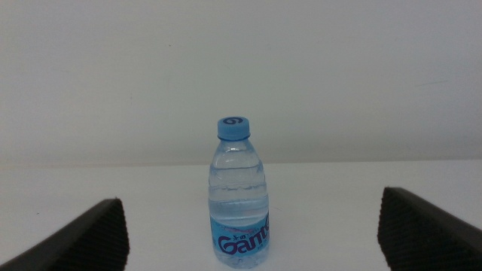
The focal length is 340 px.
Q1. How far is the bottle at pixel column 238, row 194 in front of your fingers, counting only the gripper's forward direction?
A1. About 193 mm.

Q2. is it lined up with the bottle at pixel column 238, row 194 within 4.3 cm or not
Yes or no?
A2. no

